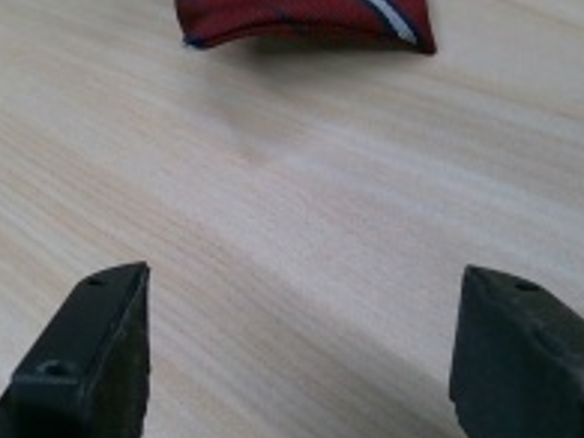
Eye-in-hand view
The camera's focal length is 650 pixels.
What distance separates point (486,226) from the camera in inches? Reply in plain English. The depth of point (486,226) is 5.5 inches.
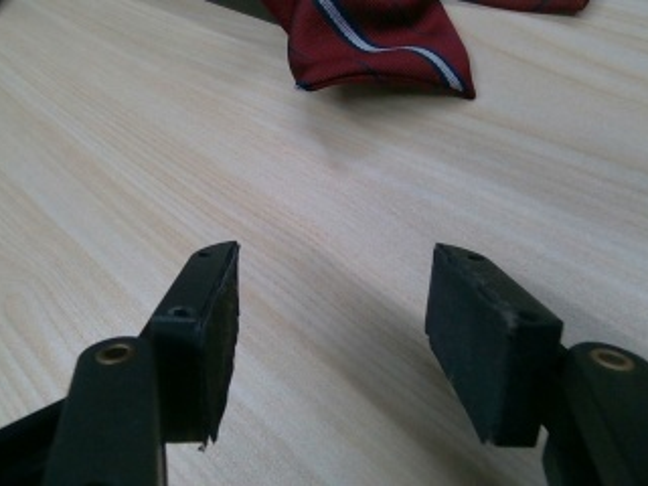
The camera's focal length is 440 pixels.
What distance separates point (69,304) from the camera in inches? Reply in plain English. The depth of point (69,304) is 6.2 inches.
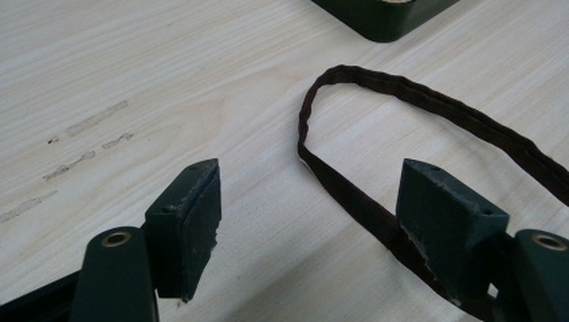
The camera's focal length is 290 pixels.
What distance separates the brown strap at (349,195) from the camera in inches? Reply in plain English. The depth of the brown strap at (349,195) is 5.9 inches.
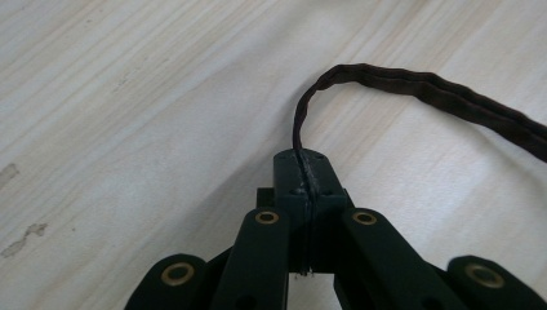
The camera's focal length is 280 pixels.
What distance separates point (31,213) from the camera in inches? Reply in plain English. The depth of point (31,213) is 4.3 inches.
